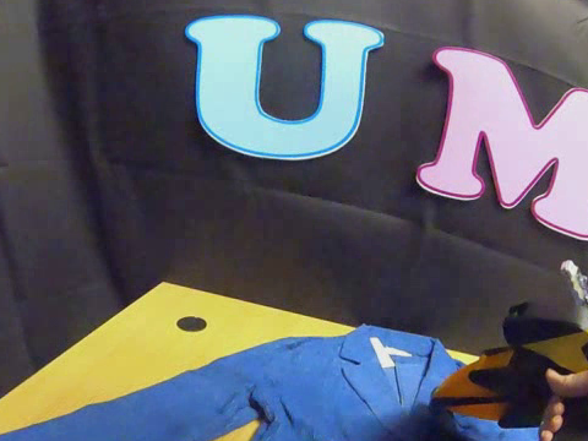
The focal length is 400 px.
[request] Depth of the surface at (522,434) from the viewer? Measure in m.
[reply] About 0.447 m.
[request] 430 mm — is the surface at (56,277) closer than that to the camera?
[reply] No.
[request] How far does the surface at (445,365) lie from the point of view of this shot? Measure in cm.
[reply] It's 62.4 cm away.
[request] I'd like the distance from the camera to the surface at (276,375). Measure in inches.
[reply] Somewhere near 21.5 in.
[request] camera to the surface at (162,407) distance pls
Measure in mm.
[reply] Approximately 435 mm.
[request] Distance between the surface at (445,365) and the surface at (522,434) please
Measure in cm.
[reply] About 20.9 cm.
